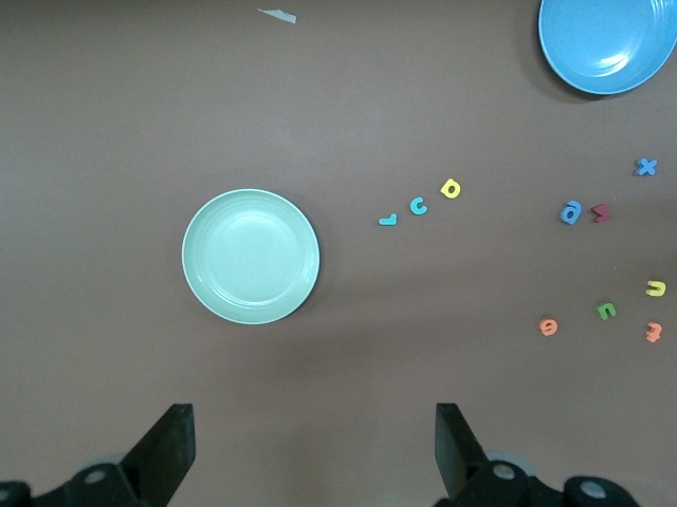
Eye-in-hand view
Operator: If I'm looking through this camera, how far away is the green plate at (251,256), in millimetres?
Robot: around 608 mm
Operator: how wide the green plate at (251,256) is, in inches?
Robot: around 8 in
